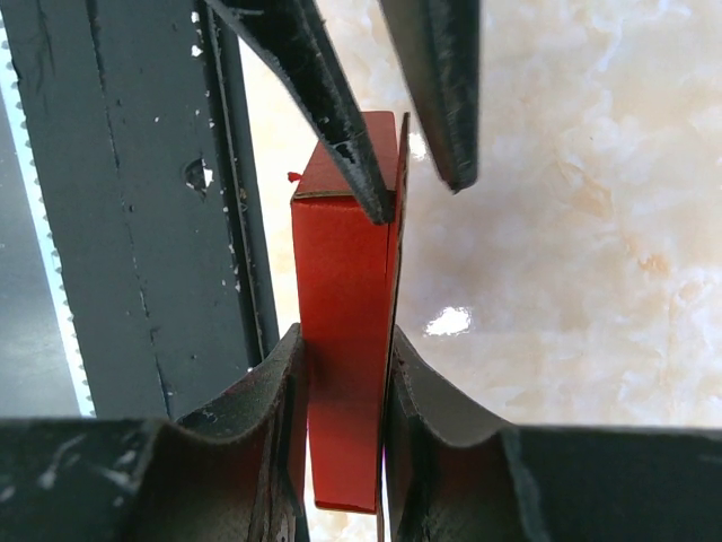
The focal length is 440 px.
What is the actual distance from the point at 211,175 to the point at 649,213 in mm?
235

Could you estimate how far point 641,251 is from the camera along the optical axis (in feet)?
0.745

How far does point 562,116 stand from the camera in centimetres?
22.0

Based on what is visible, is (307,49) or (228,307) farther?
(228,307)

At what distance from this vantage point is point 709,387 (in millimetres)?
236

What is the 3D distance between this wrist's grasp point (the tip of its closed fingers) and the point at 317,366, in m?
0.024

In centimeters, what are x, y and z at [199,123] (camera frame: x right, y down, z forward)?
(-9.1, -8.5, 24.6)

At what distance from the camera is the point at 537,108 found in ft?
0.723

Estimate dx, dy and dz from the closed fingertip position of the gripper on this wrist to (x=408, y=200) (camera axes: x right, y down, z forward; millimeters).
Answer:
(30, -60, 91)

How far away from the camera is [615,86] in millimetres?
213

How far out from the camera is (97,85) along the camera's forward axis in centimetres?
24.6

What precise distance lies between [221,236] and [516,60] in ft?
0.604

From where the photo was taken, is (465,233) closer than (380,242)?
No

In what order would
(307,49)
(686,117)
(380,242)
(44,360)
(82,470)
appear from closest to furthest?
(82,470), (307,49), (380,242), (686,117), (44,360)

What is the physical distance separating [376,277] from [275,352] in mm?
33

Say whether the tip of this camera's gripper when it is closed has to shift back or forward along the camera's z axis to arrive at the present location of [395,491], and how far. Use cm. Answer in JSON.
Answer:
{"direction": "back", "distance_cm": 4.8}

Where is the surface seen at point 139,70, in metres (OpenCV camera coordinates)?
(-0.123, -0.113, 0.243)

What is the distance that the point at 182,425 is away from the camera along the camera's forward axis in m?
0.069

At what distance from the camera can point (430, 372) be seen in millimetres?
102

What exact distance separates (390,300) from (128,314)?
22.1 cm

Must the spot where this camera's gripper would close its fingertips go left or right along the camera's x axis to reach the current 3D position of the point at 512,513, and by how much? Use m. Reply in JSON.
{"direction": "right", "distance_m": 0.017}

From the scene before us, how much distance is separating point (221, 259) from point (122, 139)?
0.289 feet

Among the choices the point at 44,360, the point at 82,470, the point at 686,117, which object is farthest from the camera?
the point at 44,360

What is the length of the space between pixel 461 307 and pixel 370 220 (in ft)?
0.537

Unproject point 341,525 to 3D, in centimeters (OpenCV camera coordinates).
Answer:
(-1.3, 16.6, 29.1)

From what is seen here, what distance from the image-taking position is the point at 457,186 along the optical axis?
0.291 ft

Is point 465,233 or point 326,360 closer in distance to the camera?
point 326,360
